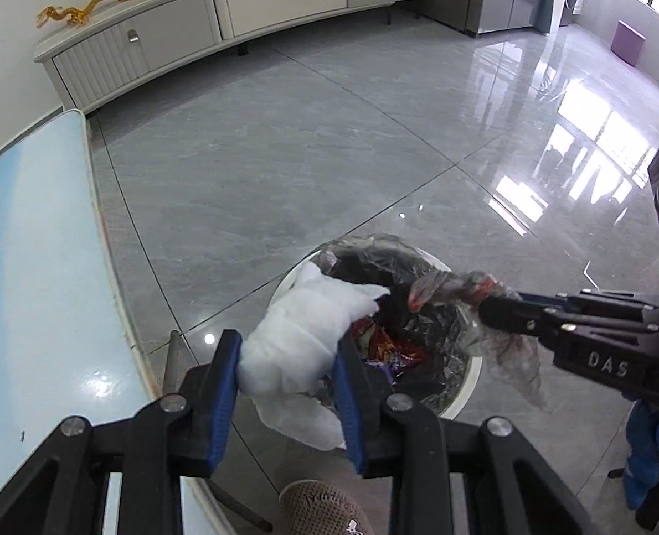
Compute the norm of the vector from the crumpled white tissue at (308, 336) to the white trash bin at (462, 391). Round it.
28 centimetres
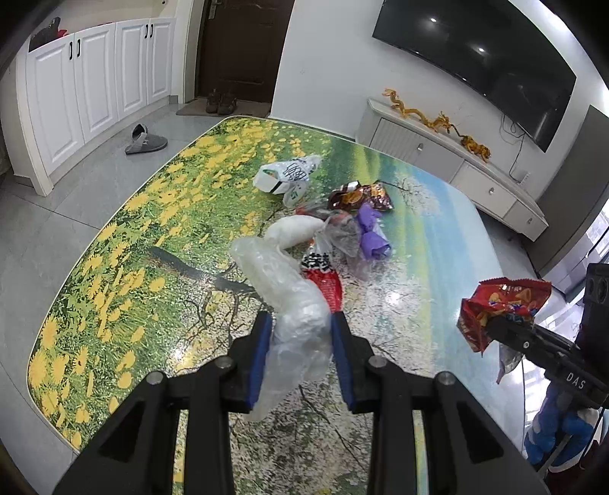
Compute the norm of the vector from the brown snack bag at (362, 196) to the low white console at (457, 160). Round it.
128 centimetres
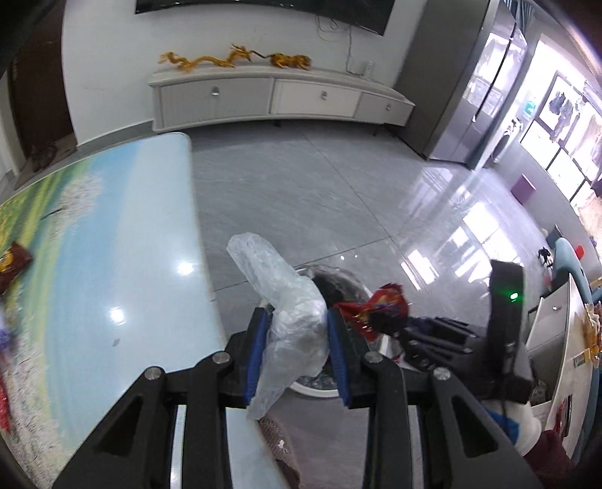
Compute the norm of the vector from the bench at (124, 241) to the point at (457, 86). Round it.
197 centimetres
